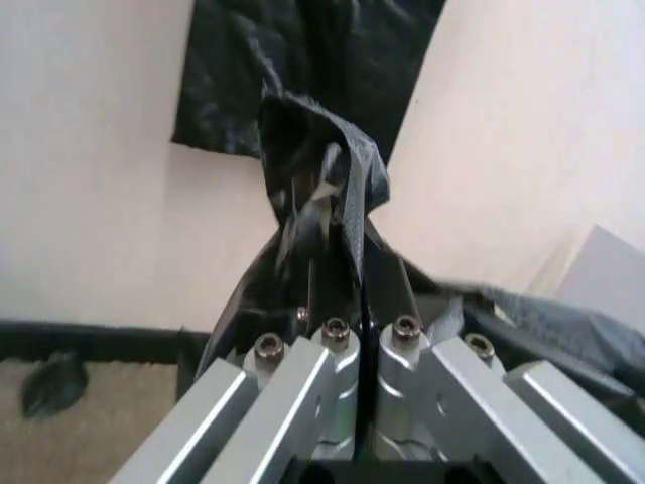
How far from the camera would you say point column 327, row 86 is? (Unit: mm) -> approx. 478 mm
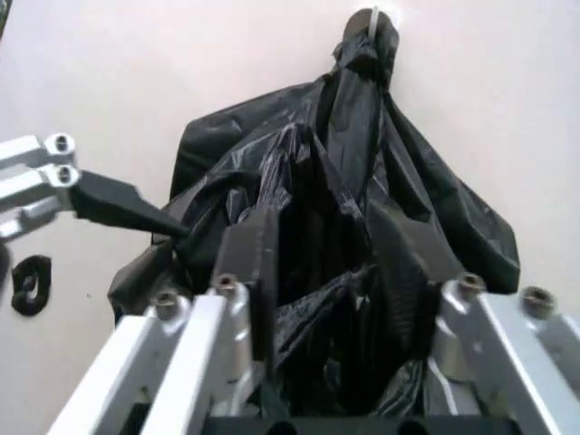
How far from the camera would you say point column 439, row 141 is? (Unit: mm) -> approx. 327 mm
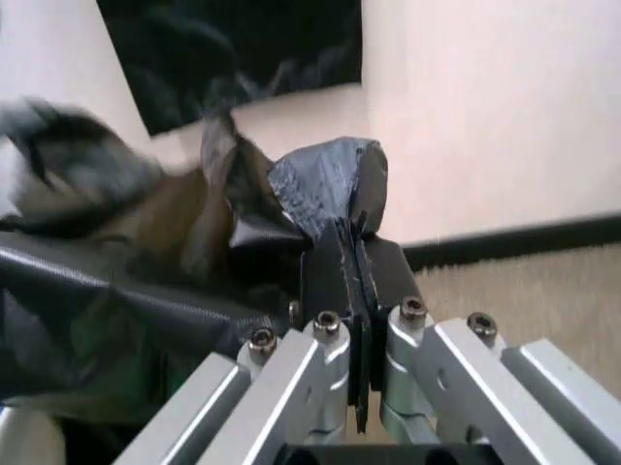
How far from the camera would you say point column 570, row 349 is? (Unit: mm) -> approx. 559 mm
